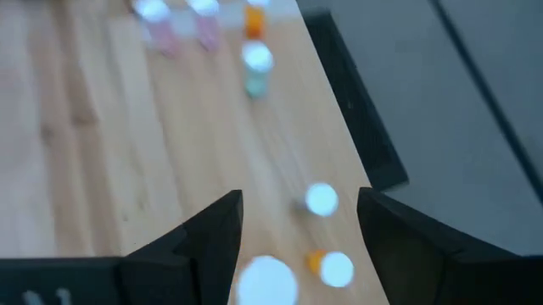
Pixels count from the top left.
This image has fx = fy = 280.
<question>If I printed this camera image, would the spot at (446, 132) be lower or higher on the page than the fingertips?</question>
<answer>Higher.</answer>
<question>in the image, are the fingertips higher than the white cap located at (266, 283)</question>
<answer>Yes.</answer>
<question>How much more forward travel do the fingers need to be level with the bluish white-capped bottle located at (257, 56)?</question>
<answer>17.6 cm.</answer>
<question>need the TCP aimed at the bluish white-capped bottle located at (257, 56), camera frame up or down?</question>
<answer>Up.</answer>
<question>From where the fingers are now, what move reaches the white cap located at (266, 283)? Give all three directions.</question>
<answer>Left: 1.7 cm, then down: 10.8 cm, then forward: 6.2 cm.</answer>
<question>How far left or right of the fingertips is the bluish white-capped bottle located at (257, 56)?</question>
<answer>Left: 2.8 cm.</answer>
